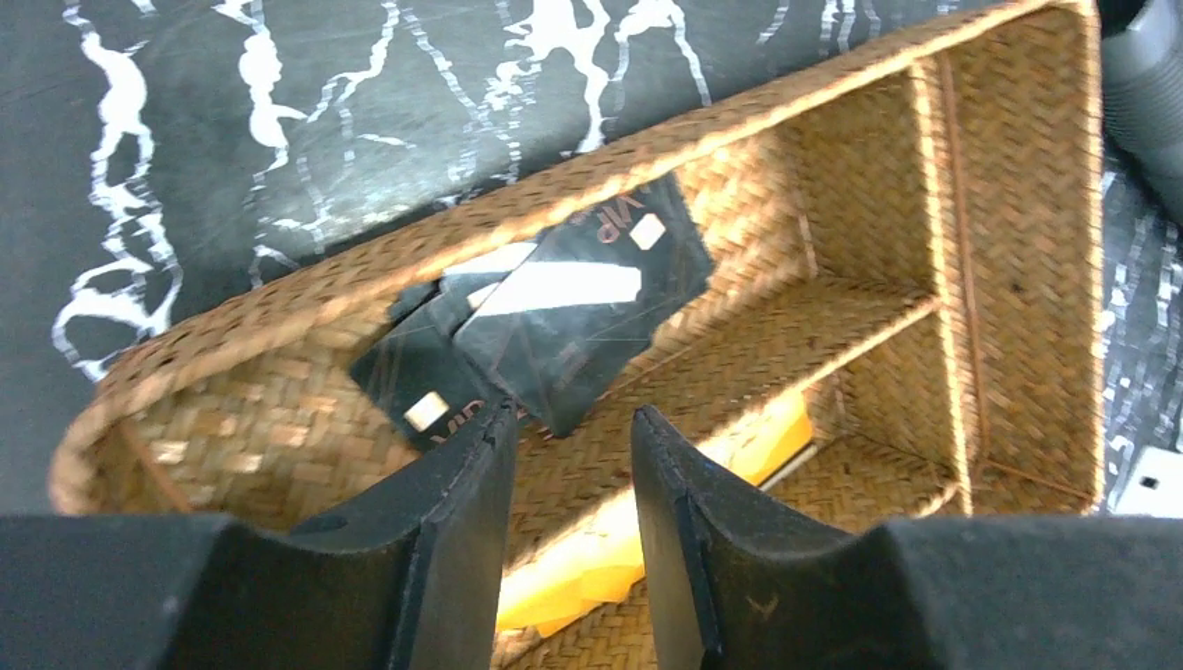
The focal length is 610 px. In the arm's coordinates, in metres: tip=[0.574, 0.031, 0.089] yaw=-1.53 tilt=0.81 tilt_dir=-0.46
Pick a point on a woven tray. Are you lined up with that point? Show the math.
Woven tray: pixel (889, 175)
Where the gripper would land, going straight down: (499, 368)
Offset right in the image ≈ 0.136 m
Offset up in the image ≈ 0.065 m
Image right, in the arm's axes = (cos(yaw), sin(yaw)) = (cos(-1.53), sin(-1.53)) = (0.041, -0.999)
Image up, in the arm's axes = (-sin(yaw), cos(yaw)) = (0.999, 0.041)
Move = offset right × image right + offset up × image up = 0.136 × (0.041, -0.999) + 0.065 × (0.999, 0.041) = (0.071, -0.133) m
New position = tip + move = (0.574, 0.031) + (0.071, -0.133) = (0.645, -0.102) m
Distance to move = √(0.071² + (-0.133)²) = 0.151 m
Lined up (within 0.02 m)? 0.151 ≥ 0.02, so no
